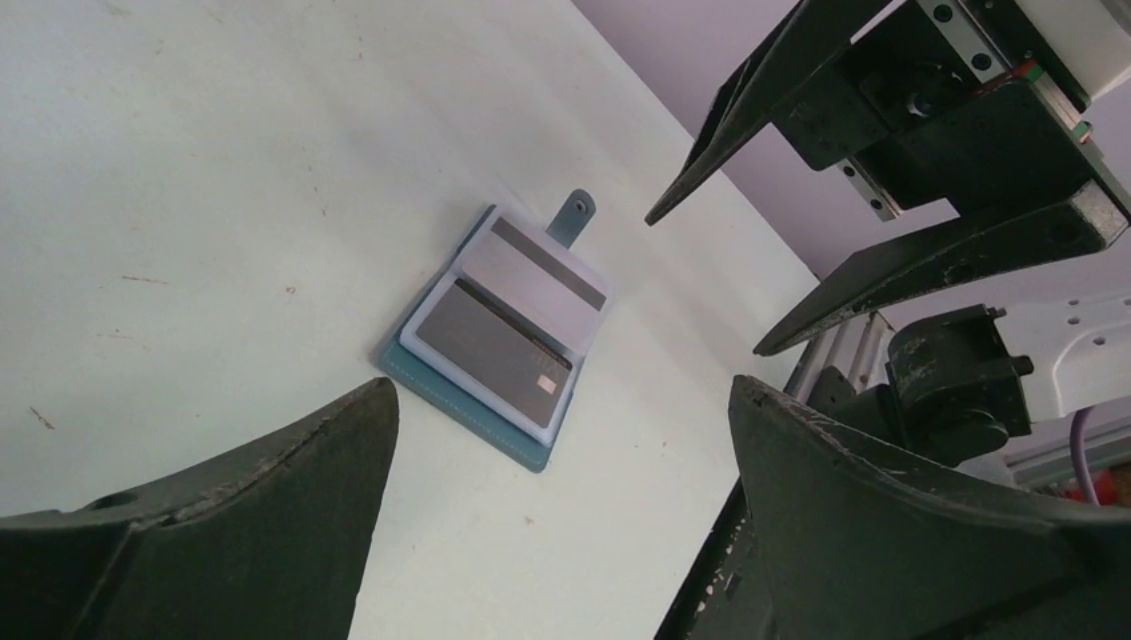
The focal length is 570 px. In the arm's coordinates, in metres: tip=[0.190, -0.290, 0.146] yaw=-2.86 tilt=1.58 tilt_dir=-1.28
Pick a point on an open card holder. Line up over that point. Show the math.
Open card holder: pixel (466, 407)
Where the gripper would land: (380, 545)
Offset right in the picture ~ 0.027 m
Offset up in the picture ~ 0.073 m
Picture right, in the arm's axes = (cos(yaw), sin(yaw)) = (cos(-2.86), sin(-2.86)) = (-0.961, -0.278)
Picture up, in the arm's axes = (-sin(yaw), cos(yaw)) = (0.278, -0.961)
Move = offset right * picture right + offset up * picture up = 0.027 * (-0.961, -0.278) + 0.073 * (0.278, -0.961) = (-0.006, -0.078) m
Target = tip + move = (0.190, -0.290) + (-0.006, -0.078) = (0.184, -0.368) m
Distance to move = sqrt((-0.006)**2 + (-0.078)**2) = 0.078 m
Lined up already (within 0.02 m)? 0.078 >= 0.02, so no
